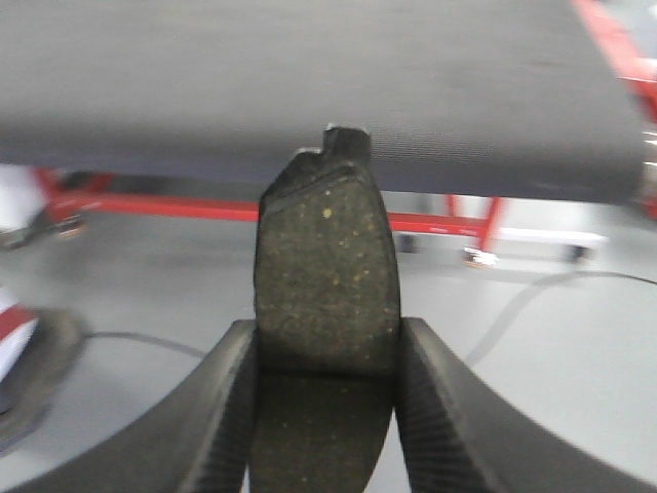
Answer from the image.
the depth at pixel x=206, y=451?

72 mm

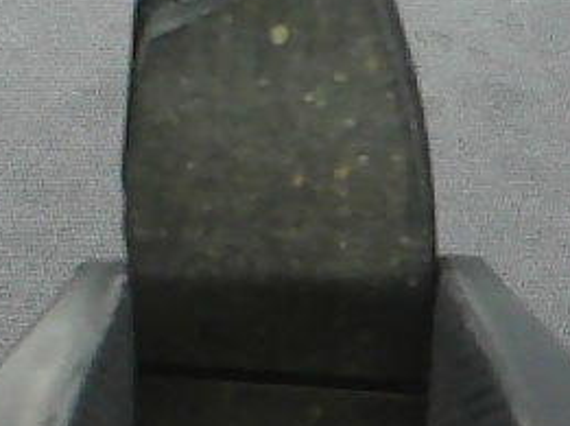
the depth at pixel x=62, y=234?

393 mm

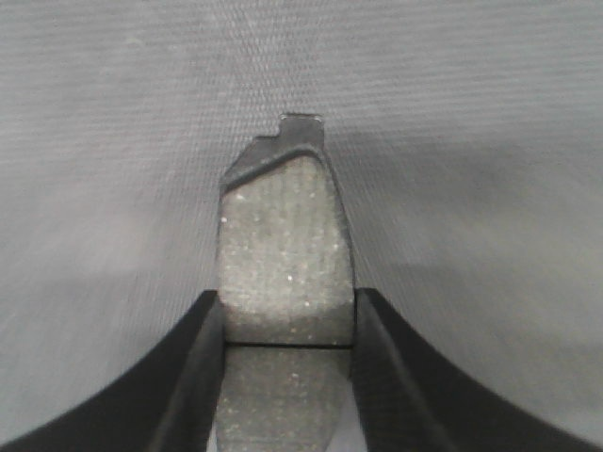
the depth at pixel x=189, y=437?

78 mm

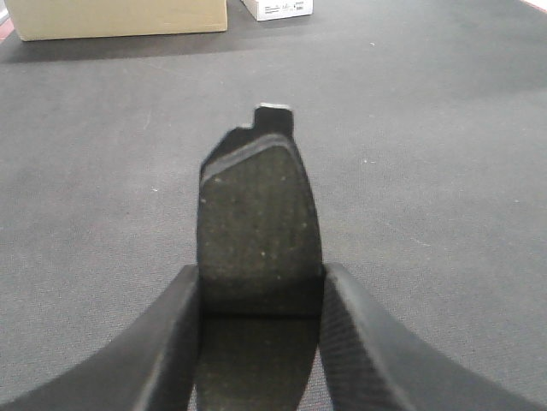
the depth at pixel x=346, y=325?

94 mm

